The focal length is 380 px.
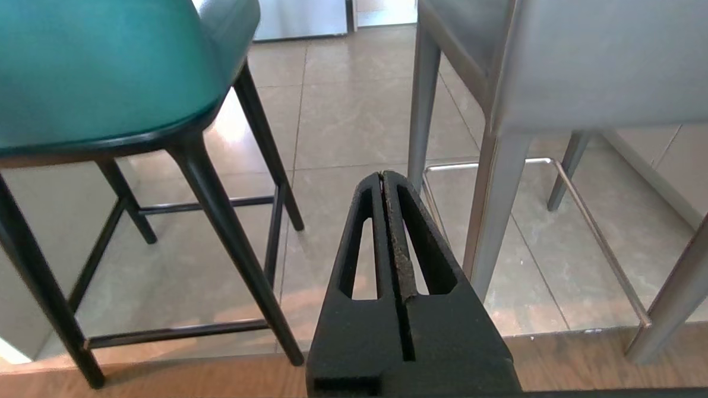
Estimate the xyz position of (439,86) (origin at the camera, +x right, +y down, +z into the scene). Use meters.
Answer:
(0.371, -0.484, 1.633)

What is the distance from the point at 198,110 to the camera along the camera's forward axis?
427 mm

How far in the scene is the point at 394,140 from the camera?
4.424ft

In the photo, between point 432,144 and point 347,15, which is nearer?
point 432,144

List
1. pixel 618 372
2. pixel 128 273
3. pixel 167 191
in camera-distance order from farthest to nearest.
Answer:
pixel 167 191
pixel 128 273
pixel 618 372

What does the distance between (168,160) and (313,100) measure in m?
0.616

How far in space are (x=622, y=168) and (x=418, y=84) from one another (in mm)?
812

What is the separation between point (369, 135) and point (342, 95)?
1.064 feet

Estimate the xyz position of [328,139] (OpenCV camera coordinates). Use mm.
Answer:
(-91, -215, 1373)

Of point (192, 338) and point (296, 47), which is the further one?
point (296, 47)

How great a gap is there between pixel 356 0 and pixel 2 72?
2.041 m

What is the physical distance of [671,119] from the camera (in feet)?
1.253

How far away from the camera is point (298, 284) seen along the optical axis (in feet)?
3.020

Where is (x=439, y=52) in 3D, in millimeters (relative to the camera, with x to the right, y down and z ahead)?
(165, -280, 724)

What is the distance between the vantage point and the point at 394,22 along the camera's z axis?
217.2cm

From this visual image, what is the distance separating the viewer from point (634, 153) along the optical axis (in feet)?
3.570

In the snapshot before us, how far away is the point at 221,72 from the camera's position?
1.448 ft

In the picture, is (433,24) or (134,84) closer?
(134,84)

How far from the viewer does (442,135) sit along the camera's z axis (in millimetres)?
1361

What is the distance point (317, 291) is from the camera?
2.988 feet

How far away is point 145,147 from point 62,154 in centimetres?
8.3

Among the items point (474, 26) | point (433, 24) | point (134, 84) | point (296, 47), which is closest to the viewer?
point (134, 84)

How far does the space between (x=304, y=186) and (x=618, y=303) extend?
862 mm
